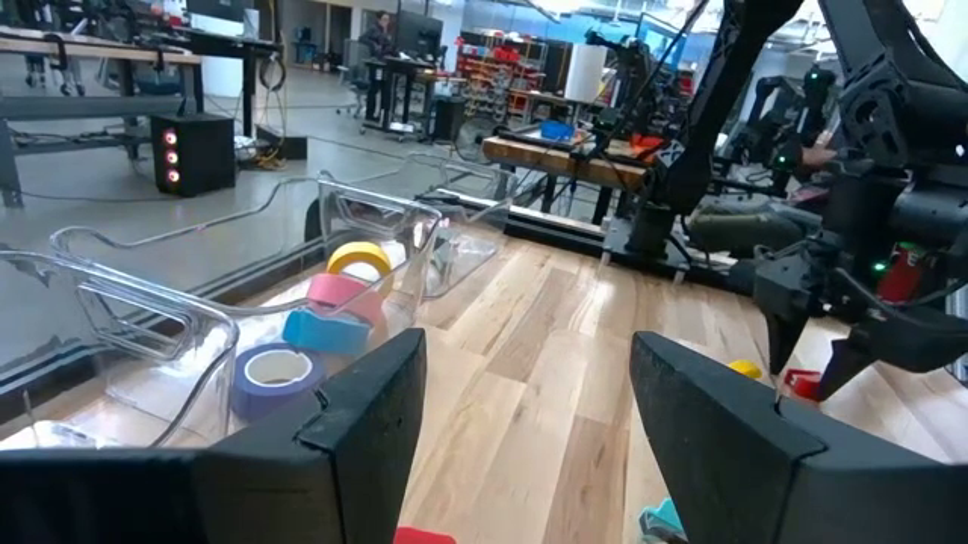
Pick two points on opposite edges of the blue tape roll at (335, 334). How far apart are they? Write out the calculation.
Real size: about 6.1 cm
Opposite edges: (285, 326), (366, 339)
Apparent size = sqrt((366 - 285)^2 + (339 - 326)^2) = 82 px
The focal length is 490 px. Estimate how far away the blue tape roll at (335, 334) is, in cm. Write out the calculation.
Distance from the camera = focal length * real size / apparent size = 490 * 6.1 / 82 = 36.5 cm
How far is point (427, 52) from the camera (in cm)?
461.7
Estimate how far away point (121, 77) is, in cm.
344.2
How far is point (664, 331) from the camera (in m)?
0.55
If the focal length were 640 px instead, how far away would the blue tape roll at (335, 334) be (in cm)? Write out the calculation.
Distance from the camera = focal length * real size / apparent size = 640 * 6.1 / 82 = 47.6 cm
